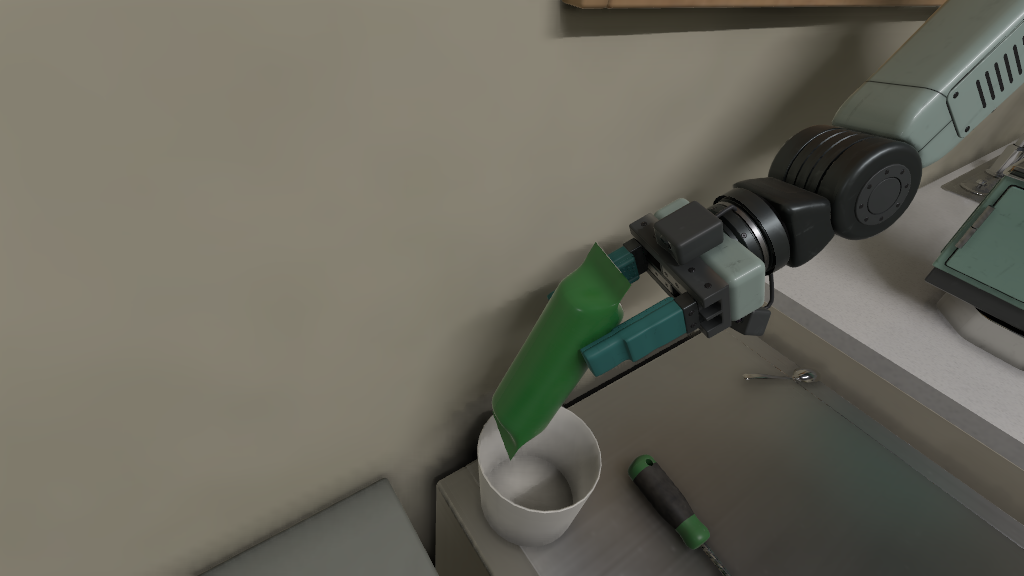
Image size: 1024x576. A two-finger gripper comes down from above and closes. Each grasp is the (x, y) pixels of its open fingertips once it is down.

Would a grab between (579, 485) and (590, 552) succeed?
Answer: No

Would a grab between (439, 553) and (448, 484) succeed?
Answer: No

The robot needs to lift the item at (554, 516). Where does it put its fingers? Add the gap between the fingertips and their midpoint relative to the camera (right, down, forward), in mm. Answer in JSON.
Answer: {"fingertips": [[499, 548], [540, 498]], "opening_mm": 61, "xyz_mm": [8, 213, 435]}

